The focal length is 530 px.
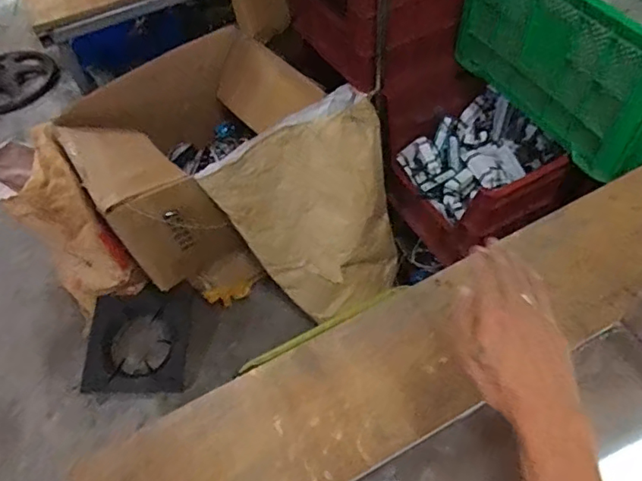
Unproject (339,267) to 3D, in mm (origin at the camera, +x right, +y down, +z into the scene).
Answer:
(47, 68, 1332)

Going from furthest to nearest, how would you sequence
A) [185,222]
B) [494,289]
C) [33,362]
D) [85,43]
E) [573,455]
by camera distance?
[85,43] > [33,362] > [185,222] > [494,289] > [573,455]

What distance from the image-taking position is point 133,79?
4.646 ft

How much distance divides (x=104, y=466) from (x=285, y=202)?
76.8 cm

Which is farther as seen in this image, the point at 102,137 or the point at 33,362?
the point at 33,362

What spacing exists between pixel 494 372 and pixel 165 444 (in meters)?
0.440

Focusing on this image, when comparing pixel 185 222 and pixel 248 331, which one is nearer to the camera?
pixel 185 222

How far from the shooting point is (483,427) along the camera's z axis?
19.57 inches

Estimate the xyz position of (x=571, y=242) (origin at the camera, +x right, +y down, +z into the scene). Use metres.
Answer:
(0.386, 0.003, 0.817)

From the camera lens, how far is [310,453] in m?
0.652

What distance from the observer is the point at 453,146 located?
1.312 meters

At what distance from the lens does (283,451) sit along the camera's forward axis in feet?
2.149

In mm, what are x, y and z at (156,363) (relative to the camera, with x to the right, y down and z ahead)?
(-478, 357, 1541)

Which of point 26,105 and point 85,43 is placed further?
point 26,105

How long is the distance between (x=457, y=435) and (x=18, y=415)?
1.399 meters

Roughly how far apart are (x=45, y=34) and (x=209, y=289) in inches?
30.39

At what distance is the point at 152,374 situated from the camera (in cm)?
152.9

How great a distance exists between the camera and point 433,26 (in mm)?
1180

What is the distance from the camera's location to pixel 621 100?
892mm

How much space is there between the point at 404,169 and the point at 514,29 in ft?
1.293

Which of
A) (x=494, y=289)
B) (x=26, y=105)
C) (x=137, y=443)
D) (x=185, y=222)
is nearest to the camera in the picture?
(x=494, y=289)

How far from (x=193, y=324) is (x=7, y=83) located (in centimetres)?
163.2

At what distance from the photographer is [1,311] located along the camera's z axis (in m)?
1.743
